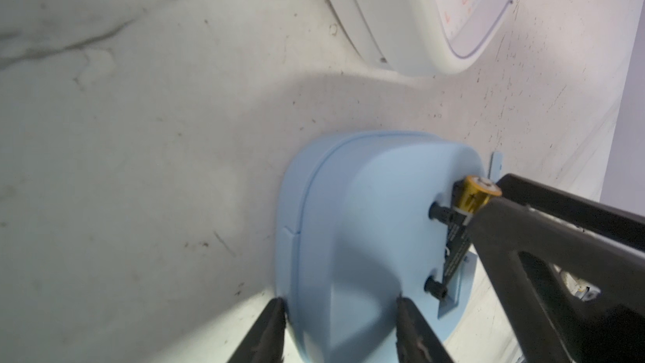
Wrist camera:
gripper-frame offset to the light blue alarm @ (351, 242), in cm? -> 0.2 cm right, 3.4 cm up, 0.3 cm back.
